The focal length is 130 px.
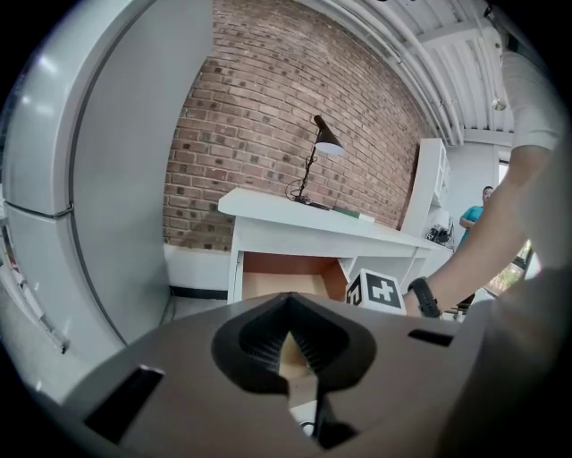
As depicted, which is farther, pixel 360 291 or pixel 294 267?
pixel 294 267

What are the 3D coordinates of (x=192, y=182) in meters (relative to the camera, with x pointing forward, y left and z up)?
(0.585, 0.486, 0.230)

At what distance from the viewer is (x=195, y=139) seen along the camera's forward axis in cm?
52.0

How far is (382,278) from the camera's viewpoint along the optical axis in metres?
0.201

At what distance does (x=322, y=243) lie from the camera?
293 mm

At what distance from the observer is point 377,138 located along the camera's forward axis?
893 millimetres

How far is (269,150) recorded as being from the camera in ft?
2.206

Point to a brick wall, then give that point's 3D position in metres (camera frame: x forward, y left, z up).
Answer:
[269,117], at (0.608, 0.101, 0.600)

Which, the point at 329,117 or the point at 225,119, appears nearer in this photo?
the point at 225,119

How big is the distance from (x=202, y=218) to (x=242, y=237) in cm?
57.7

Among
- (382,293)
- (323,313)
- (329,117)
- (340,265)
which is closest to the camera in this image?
(323,313)

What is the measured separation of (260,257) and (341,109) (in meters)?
1.069

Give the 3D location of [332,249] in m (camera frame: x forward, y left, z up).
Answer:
(0.312, -0.107, -0.050)

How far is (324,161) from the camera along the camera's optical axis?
80.6 centimetres

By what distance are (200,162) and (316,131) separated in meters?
0.689

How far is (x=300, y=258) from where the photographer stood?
1.250 ft

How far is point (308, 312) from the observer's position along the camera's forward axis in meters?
0.080

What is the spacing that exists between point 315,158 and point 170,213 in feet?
2.936

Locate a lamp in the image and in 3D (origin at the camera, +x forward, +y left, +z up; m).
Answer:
(321, 148), at (0.581, -0.159, 0.384)
